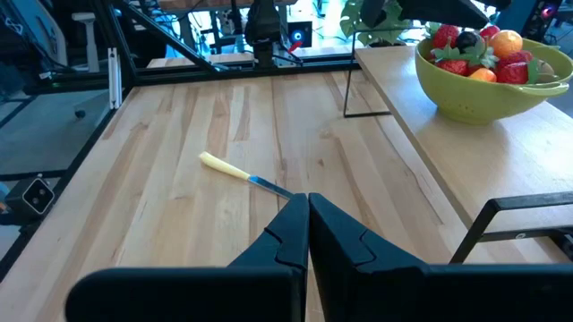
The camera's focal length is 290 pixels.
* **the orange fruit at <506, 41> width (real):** 30 mm.
